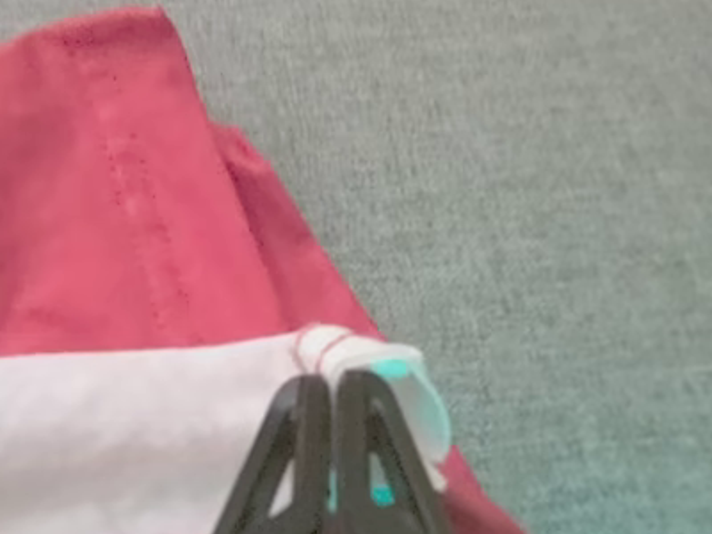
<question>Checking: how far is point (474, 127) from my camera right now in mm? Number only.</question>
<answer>161</answer>
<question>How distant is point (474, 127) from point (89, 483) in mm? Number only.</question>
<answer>93</answer>
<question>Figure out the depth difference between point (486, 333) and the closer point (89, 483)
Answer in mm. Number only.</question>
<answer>29</answer>
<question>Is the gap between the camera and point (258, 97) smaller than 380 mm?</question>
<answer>Yes</answer>
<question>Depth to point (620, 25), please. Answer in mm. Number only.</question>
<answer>181</answer>
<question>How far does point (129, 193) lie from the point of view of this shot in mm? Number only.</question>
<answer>137</answer>
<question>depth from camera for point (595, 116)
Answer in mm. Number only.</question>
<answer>163</answer>
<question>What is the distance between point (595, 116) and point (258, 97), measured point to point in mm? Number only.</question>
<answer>62</answer>
